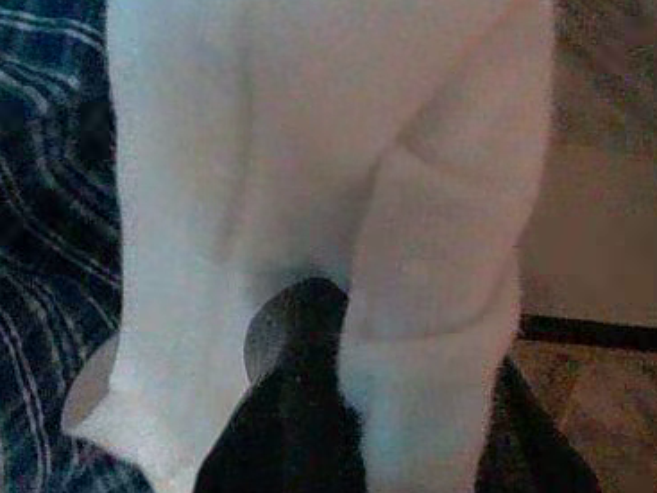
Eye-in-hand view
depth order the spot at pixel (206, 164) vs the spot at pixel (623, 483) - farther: spot at pixel (623, 483)
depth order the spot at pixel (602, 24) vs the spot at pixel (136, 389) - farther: spot at pixel (602, 24)
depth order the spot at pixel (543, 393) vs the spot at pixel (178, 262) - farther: spot at pixel (543, 393)
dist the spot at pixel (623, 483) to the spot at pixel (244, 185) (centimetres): 72.4
